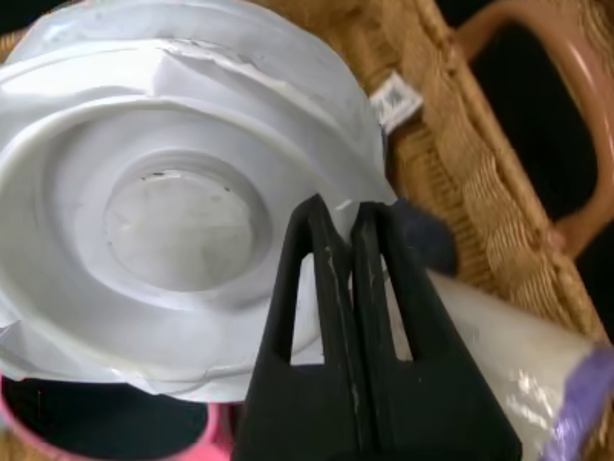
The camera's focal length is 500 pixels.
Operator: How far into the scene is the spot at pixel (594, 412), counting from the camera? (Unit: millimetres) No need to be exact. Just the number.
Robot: 171
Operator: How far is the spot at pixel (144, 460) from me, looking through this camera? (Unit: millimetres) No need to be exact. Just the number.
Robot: 211
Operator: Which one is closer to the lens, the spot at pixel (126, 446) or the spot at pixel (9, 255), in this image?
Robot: spot at pixel (9, 255)
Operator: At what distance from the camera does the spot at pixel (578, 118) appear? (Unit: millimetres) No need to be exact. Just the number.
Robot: 308
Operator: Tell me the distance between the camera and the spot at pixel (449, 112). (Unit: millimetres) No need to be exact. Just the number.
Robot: 267
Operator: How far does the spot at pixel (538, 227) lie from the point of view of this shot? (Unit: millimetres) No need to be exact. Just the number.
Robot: 226
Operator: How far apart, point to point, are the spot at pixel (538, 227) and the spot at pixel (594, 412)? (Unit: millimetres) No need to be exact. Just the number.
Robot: 85
